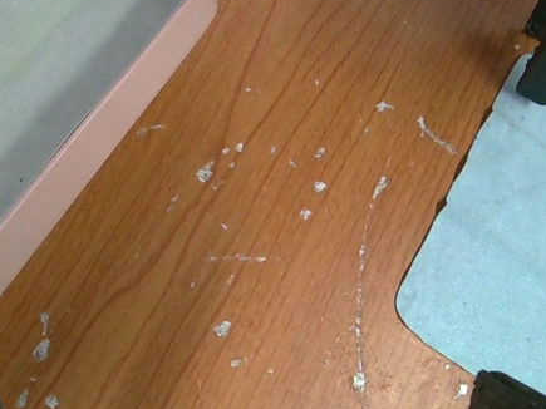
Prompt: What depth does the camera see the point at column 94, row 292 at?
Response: 15.9 centimeters

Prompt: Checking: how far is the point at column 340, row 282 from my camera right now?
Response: 18.2 centimeters

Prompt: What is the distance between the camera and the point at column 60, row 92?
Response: 16.8 centimeters

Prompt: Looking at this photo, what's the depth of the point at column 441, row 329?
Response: 18.7 centimeters

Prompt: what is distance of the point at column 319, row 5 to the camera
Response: 21.0 centimeters

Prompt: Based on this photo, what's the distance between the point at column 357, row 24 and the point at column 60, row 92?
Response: 12.4 centimeters

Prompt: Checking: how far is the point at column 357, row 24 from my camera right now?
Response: 21.3 centimeters

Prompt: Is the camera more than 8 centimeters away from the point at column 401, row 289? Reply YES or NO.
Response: YES

